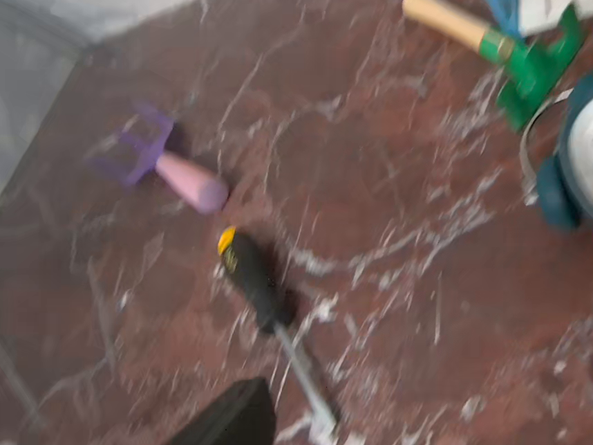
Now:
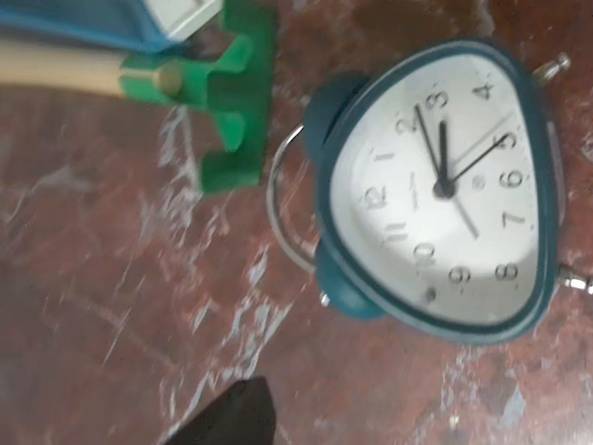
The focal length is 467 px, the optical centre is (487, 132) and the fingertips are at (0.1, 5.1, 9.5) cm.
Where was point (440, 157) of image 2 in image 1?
out of view
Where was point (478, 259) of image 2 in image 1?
out of view
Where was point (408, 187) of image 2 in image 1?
out of view
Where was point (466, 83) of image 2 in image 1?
out of view
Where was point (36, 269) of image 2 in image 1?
[372, 124]
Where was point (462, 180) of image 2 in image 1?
out of view
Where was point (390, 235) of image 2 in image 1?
out of view
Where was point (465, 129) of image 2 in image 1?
out of view
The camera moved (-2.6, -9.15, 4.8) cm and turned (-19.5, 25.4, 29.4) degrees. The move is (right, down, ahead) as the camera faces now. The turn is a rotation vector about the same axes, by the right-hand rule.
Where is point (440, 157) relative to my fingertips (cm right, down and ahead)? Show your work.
Match in image 1: out of view, so can't triangulate
Estimated depth: about 15.2 cm
Right of the camera = (x - centre x) * depth / focal length = (440 - 487) * 15.2 / 467 = -1.5 cm
Down from the camera = (y - centre y) * depth / focal length = (157 - 132) * 15.2 / 467 = 0.8 cm
Offset = (right, down, depth) - fingertips = (-1.5, 0.8, 15.2) - (0.1, 5.1, 9.5) = (-1.6, -4.3, 5.7) cm
Between the fingers? no
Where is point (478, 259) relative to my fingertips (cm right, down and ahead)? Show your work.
Match in image 1: out of view, so can't triangulate
Estimated depth: about 15.3 cm
Right of the camera: about -0.3 cm
Down from the camera: about 3.9 cm
Offset = (right, down, depth) - fingertips = (-0.3, 3.9, 15.3) - (0.1, 5.1, 9.5) = (-0.4, -1.2, 5.8) cm
Between the fingers? no
